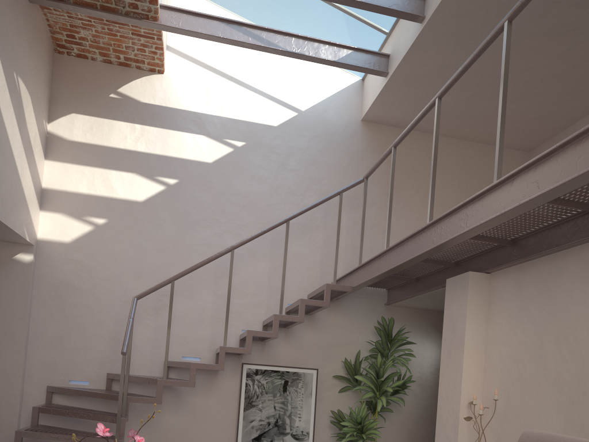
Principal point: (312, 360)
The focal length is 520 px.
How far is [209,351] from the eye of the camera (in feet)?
19.6

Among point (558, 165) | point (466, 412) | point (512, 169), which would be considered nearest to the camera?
point (558, 165)

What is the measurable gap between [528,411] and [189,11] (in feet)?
15.8

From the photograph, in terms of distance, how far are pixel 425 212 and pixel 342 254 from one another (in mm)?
1234

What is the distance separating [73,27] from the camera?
5.36 m

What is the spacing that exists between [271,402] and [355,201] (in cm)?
265

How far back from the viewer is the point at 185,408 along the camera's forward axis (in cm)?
593

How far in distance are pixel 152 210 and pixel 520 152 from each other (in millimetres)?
4790

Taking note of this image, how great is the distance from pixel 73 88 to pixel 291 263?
3.03 meters

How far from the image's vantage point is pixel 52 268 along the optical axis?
18.5ft

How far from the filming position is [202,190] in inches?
236

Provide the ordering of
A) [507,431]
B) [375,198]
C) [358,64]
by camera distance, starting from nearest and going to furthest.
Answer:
1. [507,431]
2. [358,64]
3. [375,198]

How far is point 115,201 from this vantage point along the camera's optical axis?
5784mm

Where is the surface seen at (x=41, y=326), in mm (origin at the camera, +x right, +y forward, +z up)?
(-2909, 5608, 363)

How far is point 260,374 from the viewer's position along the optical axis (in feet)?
19.7

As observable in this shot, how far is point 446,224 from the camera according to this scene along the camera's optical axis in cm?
347

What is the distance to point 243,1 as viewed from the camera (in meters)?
5.83

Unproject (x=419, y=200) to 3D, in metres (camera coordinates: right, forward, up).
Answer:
(1.35, 6.57, 2.01)

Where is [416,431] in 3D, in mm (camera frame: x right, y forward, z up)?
(1310, 6534, -889)

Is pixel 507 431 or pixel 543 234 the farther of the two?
pixel 507 431

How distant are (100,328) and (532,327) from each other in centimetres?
441

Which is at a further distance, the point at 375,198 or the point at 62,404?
the point at 375,198

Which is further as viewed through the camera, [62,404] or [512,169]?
[512,169]
